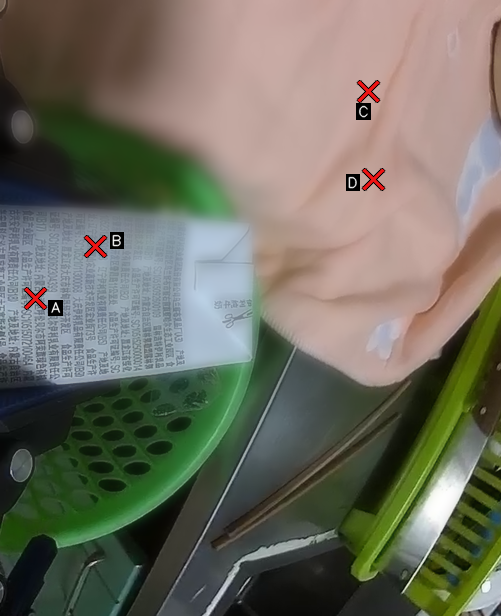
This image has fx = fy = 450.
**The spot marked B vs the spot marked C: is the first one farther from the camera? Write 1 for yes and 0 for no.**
0

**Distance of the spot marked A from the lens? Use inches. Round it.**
It's 4 inches away.

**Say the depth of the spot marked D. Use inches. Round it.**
It's 10 inches away.

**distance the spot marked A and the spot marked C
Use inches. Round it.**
Approximately 9 inches.

